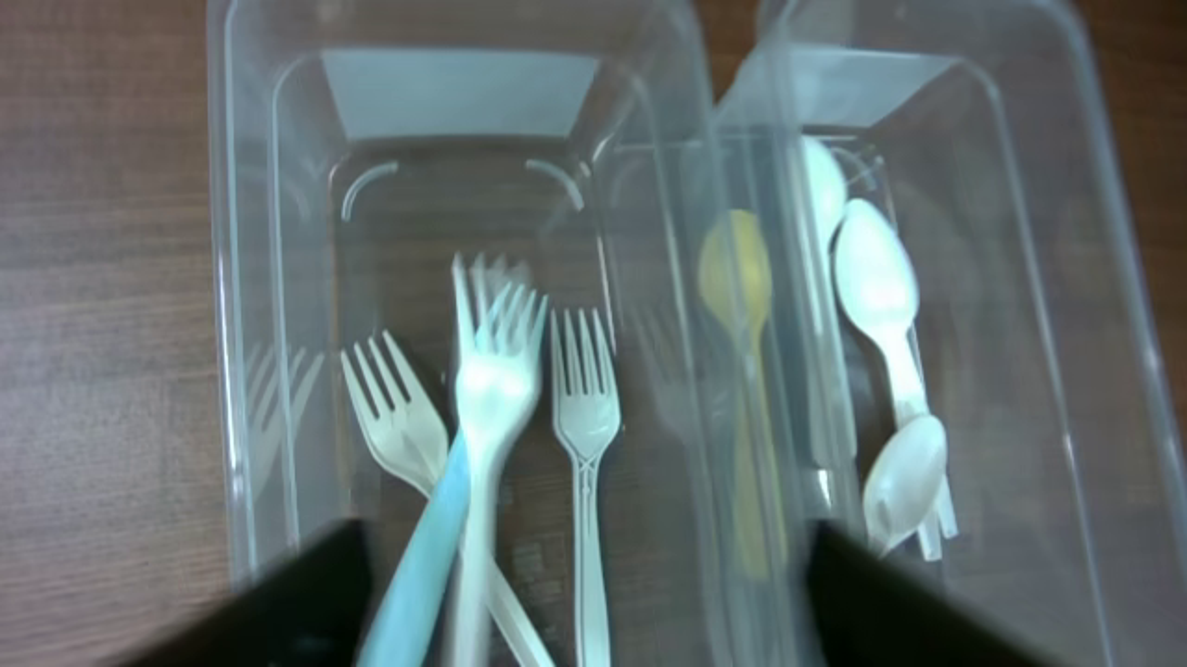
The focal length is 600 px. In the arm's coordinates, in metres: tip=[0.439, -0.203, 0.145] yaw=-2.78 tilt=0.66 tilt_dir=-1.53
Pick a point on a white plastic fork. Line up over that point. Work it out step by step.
White plastic fork: pixel (587, 414)
Going straight down, the gripper lands at: (500, 479)
Offset right in the image ~ 0.036 m
Offset up in the image ~ 0.026 m
Image right, in the arm's axes = (cos(yaw), sin(yaw)) = (cos(-2.78), sin(-2.78)) = (-0.935, -0.354)
Image up, in the arm's axes = (-sin(yaw), cos(yaw)) = (0.354, -0.935)
Move = offset right * image right + offset up * image up = 0.036 * (-0.935, -0.354) + 0.026 * (0.354, -0.935) = (-0.024, -0.037) m
Target = tip + move = (0.439, -0.203) + (-0.024, -0.037) = (0.415, -0.240) m
Distance to move = sqrt((-0.024)**2 + (-0.037)**2) = 0.044 m
Lined up to begin with (within 0.02 m)? 0.044 >= 0.02, so no
